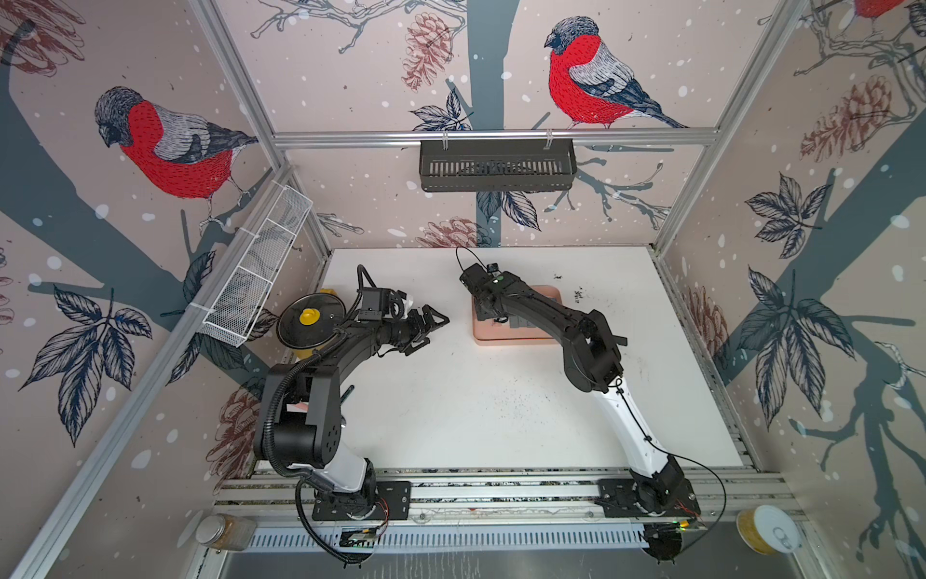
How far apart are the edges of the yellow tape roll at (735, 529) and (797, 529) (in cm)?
10.1
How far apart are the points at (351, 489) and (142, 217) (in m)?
0.599
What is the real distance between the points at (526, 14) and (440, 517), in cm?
109.4
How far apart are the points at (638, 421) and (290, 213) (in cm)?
108.0
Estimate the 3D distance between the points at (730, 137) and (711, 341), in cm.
55.8
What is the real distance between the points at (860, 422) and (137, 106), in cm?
135.5
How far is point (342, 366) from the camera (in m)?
0.551
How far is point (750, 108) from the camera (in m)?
0.858
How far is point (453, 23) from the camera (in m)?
0.775
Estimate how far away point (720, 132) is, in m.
0.922
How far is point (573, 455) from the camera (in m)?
0.830
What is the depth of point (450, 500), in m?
0.756
